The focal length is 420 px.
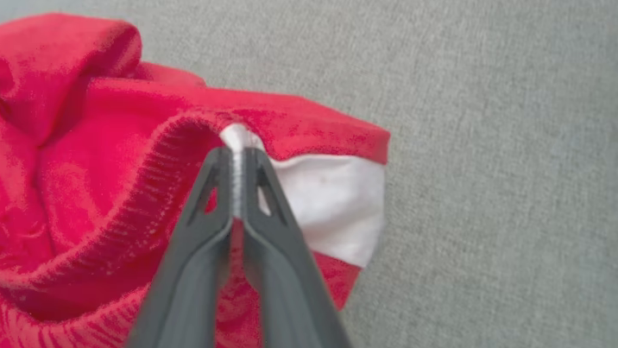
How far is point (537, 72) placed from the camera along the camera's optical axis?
231 millimetres

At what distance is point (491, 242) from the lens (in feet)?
0.64

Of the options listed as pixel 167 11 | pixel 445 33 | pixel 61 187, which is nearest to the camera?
pixel 61 187

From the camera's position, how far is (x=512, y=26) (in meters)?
0.24

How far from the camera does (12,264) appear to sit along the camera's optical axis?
4.47 inches

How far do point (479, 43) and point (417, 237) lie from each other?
11.4 cm

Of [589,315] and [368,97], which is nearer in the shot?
[589,315]

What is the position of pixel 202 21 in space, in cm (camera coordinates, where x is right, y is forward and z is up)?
(-6.7, 25.7, 9.9)

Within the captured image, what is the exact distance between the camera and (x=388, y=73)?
0.23 metres

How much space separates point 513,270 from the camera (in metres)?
0.19

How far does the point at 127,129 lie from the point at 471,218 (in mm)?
150

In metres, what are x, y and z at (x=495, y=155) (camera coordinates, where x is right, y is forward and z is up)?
(0.084, 0.212, 0.009)

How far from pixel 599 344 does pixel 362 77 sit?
0.15m

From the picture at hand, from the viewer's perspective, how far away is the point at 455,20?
244mm

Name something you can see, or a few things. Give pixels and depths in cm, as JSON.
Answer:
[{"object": "garment", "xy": [30, 187], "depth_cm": 12.5}]

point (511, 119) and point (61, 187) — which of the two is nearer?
point (61, 187)

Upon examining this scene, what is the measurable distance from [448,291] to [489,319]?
0.68 inches

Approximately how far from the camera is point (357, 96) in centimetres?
22.4
